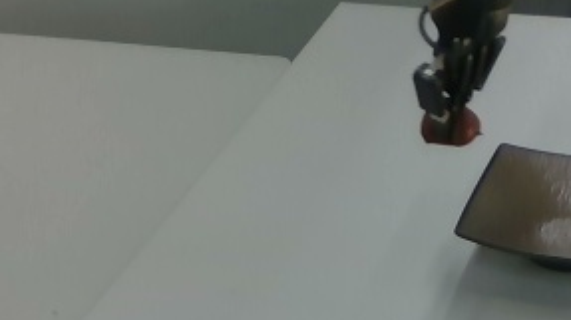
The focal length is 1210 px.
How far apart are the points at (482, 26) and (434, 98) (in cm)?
8.2
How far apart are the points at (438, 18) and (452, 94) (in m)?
0.083
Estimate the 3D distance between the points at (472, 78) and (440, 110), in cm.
5.0
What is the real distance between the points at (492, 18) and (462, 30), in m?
0.029
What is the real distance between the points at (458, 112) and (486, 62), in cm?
5.7
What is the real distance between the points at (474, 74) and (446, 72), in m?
0.044
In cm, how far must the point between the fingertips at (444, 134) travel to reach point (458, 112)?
2.8
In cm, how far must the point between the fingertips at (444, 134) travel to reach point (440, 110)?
6.5
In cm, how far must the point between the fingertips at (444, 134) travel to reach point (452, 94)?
6.6
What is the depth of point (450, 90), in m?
1.208
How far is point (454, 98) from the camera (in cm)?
121.6
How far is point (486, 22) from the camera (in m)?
1.142
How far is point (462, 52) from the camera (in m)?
1.181
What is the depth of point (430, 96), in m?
1.186
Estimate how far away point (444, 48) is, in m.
1.167
